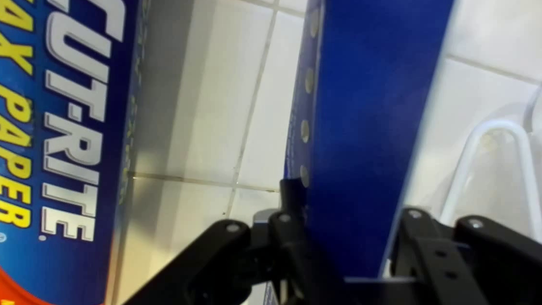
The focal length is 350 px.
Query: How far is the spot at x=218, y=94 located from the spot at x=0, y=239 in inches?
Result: about 4.9 inches
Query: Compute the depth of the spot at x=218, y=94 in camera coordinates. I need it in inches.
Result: about 8.1 inches
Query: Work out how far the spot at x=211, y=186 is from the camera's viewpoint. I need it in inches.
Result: about 9.0 inches
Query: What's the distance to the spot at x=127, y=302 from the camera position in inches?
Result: about 3.4 inches
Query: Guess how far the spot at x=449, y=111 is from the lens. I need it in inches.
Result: about 10.0 inches
